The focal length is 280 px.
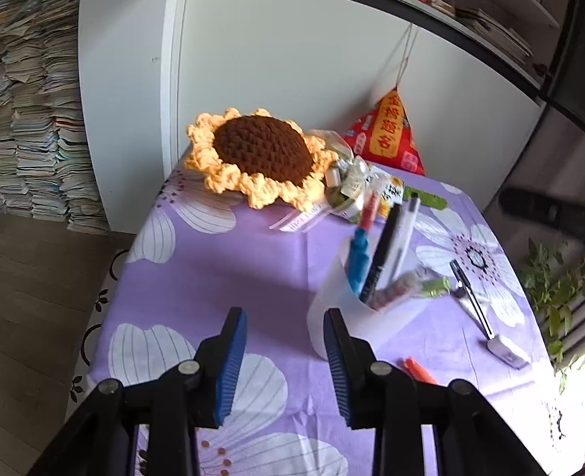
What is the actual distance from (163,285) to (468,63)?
0.81m

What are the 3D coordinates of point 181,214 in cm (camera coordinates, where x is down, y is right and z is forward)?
(-2.8, -13.0, 30.5)

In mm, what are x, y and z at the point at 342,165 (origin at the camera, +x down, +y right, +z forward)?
(-99, 69, 361)

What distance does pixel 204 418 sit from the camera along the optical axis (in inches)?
2.47

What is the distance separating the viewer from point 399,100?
530 mm

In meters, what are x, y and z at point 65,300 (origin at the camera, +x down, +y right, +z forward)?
(0.193, -0.731, 0.644)

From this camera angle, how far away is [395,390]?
0.215 ft

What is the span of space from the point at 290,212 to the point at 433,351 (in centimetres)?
23.0

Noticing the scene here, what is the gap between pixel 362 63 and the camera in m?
0.53

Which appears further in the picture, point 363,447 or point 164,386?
point 363,447

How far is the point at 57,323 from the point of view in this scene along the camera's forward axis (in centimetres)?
58.7

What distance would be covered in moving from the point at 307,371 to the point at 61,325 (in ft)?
2.70

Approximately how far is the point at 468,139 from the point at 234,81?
67.1 centimetres

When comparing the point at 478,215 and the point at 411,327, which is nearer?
the point at 411,327

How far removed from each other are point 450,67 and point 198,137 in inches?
24.96

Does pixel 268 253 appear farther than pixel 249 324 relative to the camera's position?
Yes

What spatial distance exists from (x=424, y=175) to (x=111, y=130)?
0.75 meters

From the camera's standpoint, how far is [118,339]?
0.617ft

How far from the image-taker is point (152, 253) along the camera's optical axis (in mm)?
259

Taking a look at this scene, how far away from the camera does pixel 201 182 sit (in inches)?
13.76

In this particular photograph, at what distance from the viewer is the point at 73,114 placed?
56.4 cm

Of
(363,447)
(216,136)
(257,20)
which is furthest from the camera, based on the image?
(257,20)

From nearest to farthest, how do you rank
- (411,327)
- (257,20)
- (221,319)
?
(221,319), (411,327), (257,20)
